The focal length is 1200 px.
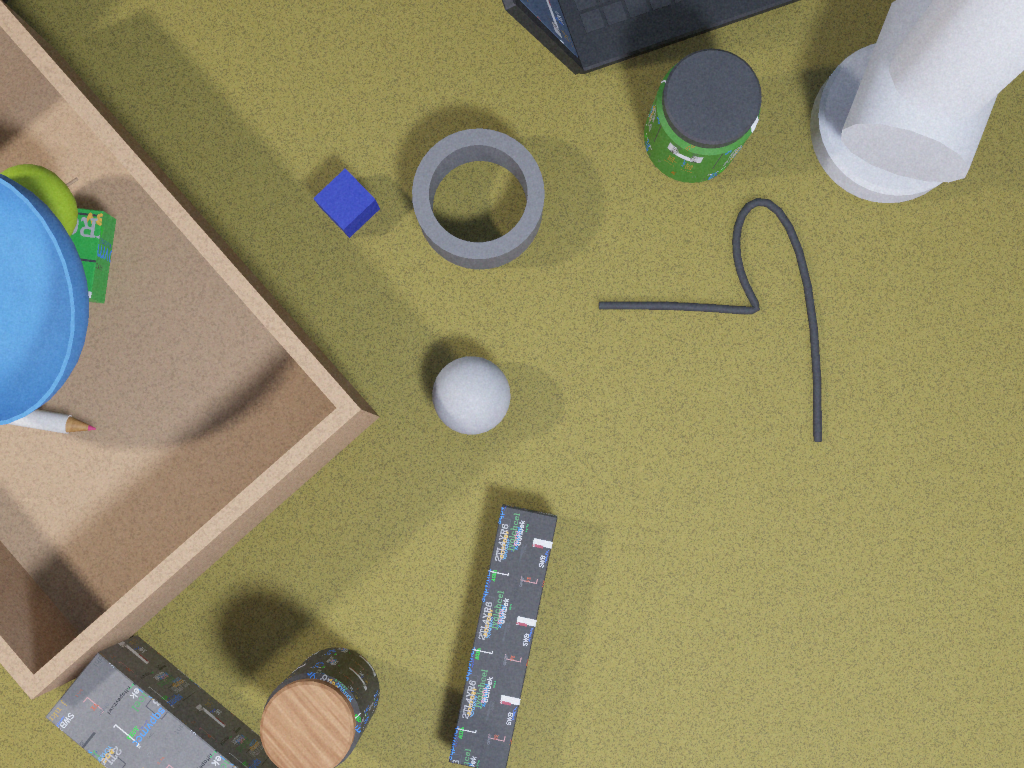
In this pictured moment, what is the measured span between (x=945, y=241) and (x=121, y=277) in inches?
26.10

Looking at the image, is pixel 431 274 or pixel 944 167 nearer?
pixel 944 167

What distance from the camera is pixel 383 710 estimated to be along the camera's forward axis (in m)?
0.940

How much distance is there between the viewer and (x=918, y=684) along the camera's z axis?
3.087 feet

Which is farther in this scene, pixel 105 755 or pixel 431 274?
pixel 431 274

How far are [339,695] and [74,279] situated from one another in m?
0.329

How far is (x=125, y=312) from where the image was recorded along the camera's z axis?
95.9 centimetres

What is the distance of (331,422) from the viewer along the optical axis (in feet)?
2.741

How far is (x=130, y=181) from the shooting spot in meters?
0.966

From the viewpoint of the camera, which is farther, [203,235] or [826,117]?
[826,117]

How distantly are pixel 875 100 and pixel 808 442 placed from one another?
271 mm

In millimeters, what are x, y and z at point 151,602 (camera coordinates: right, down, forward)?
(-260, 158, 864)

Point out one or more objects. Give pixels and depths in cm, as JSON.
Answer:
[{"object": "ball", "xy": [471, 395], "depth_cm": 89.6}]

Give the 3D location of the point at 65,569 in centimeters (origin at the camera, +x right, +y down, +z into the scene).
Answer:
(-35.2, 14.6, 94.4)

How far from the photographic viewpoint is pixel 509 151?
0.922m

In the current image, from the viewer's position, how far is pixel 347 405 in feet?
2.743

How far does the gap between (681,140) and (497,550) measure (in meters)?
0.334

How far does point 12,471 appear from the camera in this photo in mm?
950
